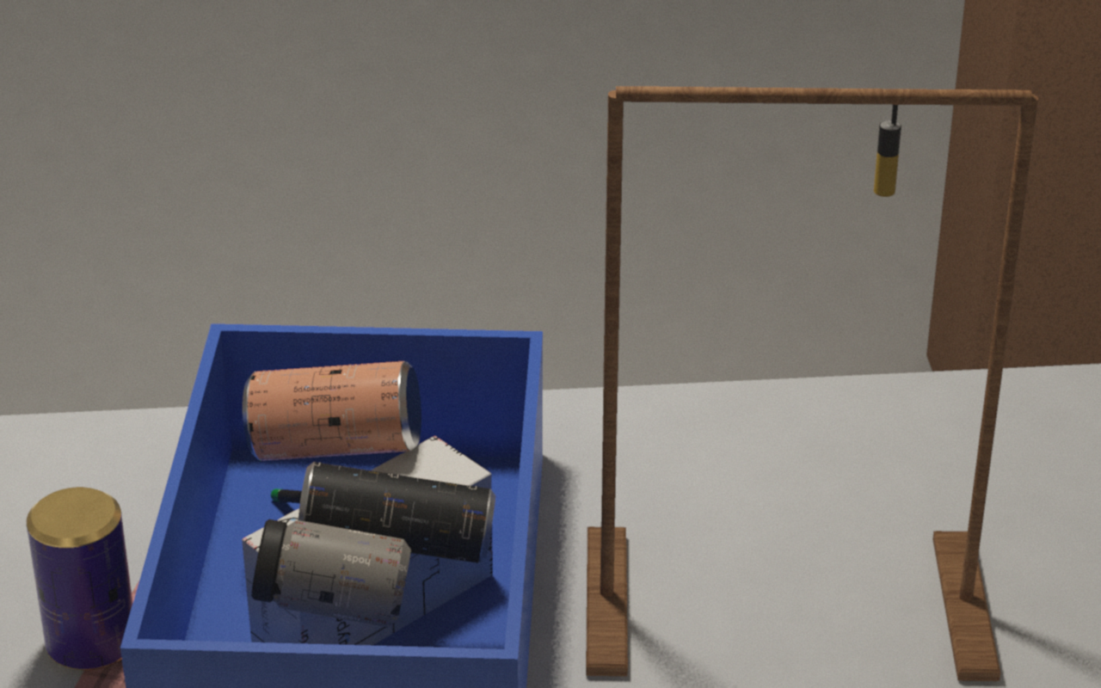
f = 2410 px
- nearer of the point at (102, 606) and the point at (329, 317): The point at (102, 606)
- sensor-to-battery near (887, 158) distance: 156cm
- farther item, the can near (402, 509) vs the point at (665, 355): The point at (665, 355)
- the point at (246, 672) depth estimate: 158cm
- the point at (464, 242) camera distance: 359cm
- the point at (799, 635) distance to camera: 176cm
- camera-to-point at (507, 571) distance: 182cm
